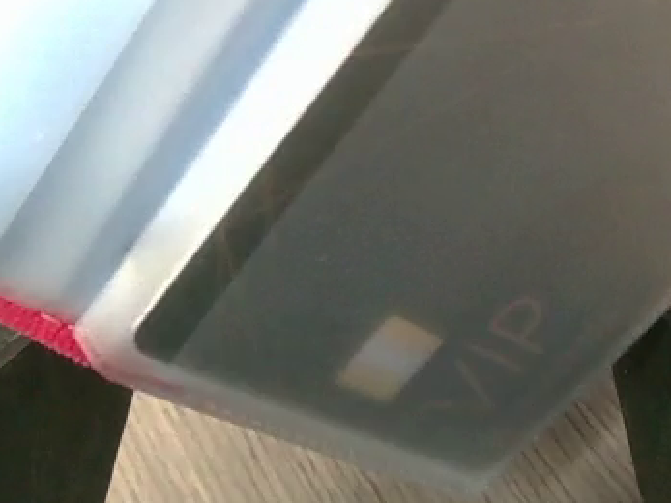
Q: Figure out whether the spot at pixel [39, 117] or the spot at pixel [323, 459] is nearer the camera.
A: The spot at pixel [39, 117]
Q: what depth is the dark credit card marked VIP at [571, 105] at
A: Approximately 76 mm
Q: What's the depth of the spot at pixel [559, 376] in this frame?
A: Approximately 98 mm
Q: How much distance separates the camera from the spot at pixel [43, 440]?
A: Approximately 111 mm
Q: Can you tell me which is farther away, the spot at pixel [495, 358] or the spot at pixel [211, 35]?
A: The spot at pixel [495, 358]
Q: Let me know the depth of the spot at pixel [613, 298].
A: Approximately 93 mm
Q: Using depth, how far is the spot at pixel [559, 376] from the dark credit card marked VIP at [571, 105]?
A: Approximately 37 mm
